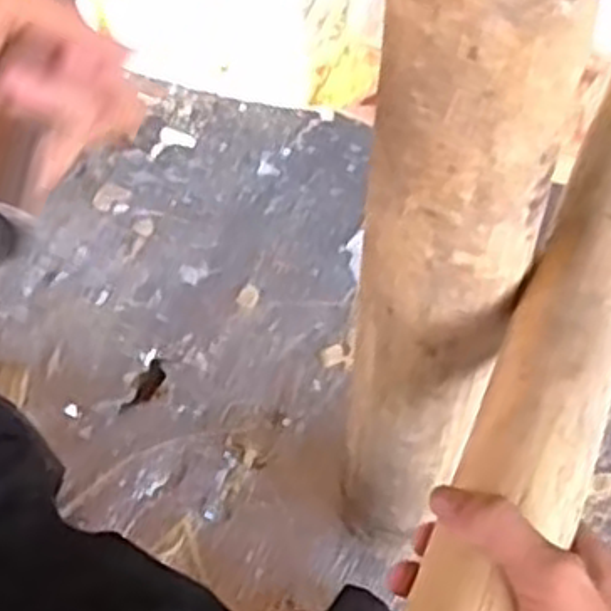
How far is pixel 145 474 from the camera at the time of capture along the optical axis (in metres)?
0.775

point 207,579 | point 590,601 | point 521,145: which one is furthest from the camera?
point 207,579

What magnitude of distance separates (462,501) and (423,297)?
0.431ft

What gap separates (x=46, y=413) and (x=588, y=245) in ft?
1.418

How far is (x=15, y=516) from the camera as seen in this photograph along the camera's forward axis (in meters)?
0.568

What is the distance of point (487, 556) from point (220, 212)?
578mm

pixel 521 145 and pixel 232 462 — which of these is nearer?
pixel 521 145

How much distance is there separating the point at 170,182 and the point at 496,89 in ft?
1.867

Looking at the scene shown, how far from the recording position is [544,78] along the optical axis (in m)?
0.452

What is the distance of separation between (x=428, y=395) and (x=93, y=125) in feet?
0.854

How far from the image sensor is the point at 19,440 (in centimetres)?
61.7

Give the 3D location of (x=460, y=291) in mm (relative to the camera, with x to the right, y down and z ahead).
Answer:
(77, -7, 540)

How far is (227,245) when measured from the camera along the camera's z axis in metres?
0.935

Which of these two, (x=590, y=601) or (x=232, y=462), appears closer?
(x=590, y=601)

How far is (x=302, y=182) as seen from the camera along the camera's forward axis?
38.79 inches

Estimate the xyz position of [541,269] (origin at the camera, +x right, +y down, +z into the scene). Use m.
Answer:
(0.121, -0.018, 0.563)

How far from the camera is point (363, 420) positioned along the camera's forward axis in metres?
0.650

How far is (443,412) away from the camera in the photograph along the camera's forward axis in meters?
0.611

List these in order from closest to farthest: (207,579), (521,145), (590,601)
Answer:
(590,601), (521,145), (207,579)

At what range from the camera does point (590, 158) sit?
0.610 metres

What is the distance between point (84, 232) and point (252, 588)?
0.375 m

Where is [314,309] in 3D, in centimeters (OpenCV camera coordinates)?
(0.7, 0.4, 88.6)
